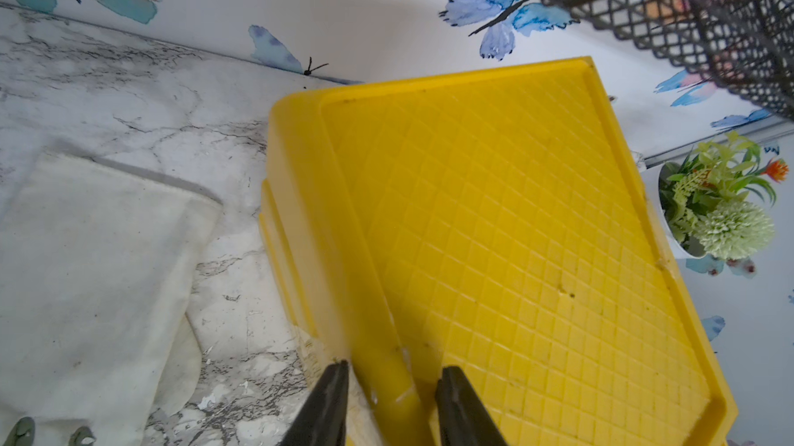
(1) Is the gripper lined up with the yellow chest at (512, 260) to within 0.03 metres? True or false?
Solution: False
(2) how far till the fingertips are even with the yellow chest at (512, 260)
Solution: Approx. 3.9 centimetres
